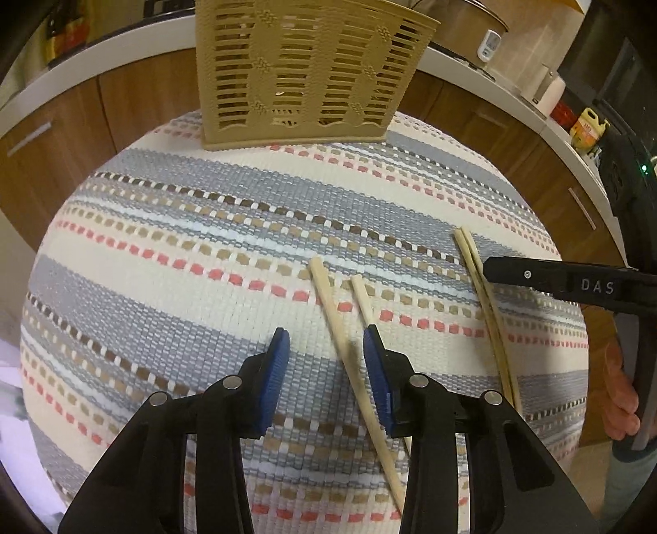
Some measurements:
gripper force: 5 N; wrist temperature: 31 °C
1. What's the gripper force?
The gripper force is 5 N.
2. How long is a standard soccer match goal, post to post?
A full-size soccer goal is 7.32 metres wide between the posts.
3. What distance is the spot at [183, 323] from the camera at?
Looking through the camera, the spot at [183, 323] is about 12.1 centimetres away.
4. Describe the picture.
A gripper's blue-tipped fingers reach over a round table with wooden chopsticks and a plastic basket on it, in a kitchen with wooden cabinets.
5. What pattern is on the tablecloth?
It has woven stripes in grey and white, with rows of red and tan dashes.
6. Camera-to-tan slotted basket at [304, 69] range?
The tan slotted basket at [304, 69] is at a depth of 14.1 centimetres.
